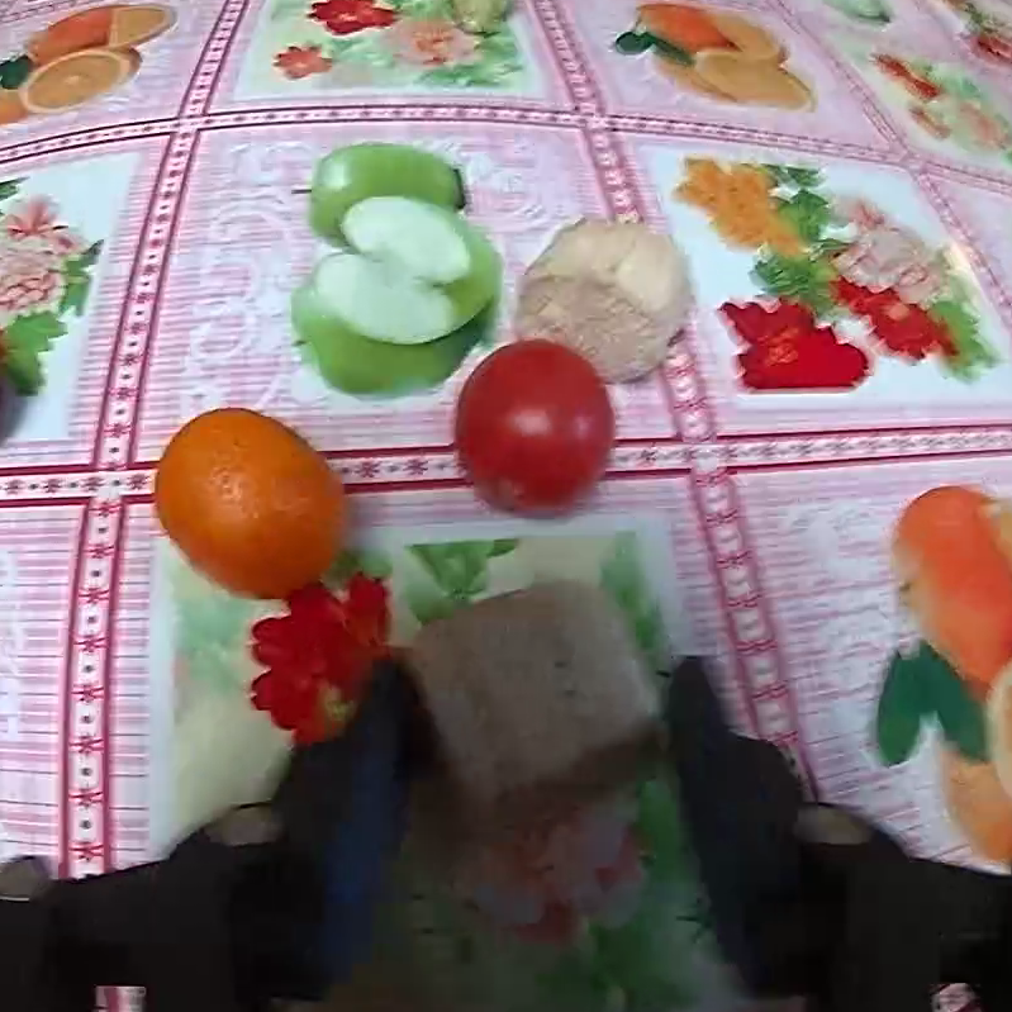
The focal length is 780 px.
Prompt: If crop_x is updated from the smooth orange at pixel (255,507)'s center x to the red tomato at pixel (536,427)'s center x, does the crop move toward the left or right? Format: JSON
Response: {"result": "right"}

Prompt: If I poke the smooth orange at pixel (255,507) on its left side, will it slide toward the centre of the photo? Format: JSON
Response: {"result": "yes"}

